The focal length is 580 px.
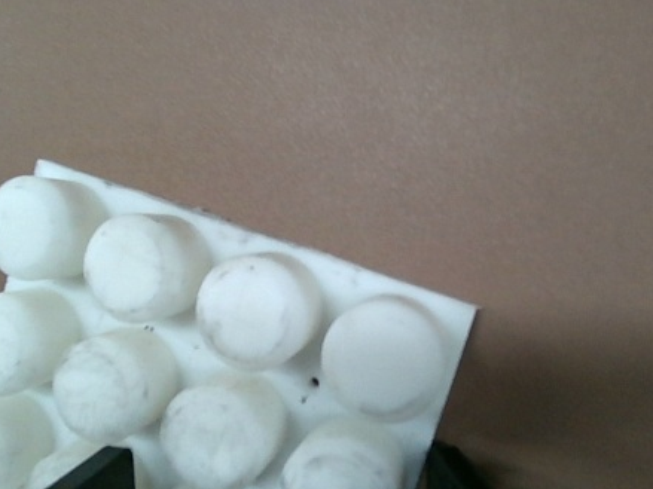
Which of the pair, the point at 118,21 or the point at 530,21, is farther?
the point at 118,21

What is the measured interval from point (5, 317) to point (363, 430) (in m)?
0.096

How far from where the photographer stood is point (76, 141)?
174 millimetres

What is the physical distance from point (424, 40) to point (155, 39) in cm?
7.8

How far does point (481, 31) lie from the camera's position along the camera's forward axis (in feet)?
0.471

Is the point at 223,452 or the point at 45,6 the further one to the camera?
the point at 45,6

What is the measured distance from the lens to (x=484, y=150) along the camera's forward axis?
0.144 metres

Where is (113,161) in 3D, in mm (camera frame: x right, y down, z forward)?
(-63, -25, 170)

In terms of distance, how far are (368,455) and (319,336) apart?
1.24 inches

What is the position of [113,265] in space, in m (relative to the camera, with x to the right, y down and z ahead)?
(-0.053, 0.005, 0.142)

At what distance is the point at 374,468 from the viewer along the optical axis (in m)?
0.128

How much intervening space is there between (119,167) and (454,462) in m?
0.123

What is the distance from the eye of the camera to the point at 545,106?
14.0 cm

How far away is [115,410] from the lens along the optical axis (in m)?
0.141

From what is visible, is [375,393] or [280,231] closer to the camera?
[375,393]

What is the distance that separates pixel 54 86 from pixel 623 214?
164 millimetres

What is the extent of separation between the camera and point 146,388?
5.70 inches

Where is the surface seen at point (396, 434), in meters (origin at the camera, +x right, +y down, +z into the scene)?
(0.017, 0.047, 0.143)

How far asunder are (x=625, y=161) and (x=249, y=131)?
96mm

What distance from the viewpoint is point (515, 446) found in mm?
143

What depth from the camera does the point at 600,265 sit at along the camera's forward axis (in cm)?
13.7
